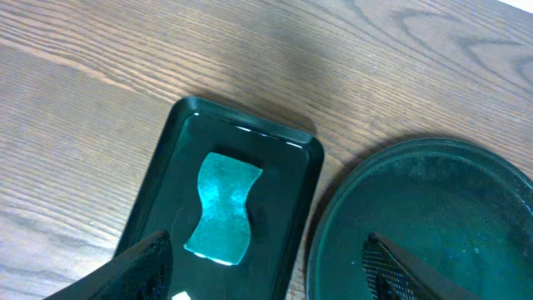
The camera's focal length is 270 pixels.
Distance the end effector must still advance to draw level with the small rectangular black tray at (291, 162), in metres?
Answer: 0.240
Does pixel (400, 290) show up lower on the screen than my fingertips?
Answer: yes
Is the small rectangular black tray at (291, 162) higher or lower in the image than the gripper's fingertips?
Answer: higher
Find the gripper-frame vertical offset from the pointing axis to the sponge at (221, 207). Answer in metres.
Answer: 0.122 down
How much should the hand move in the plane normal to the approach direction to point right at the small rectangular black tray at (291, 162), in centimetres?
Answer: 3.1 to the right, then 9.9 down
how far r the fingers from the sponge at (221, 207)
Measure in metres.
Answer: 0.221
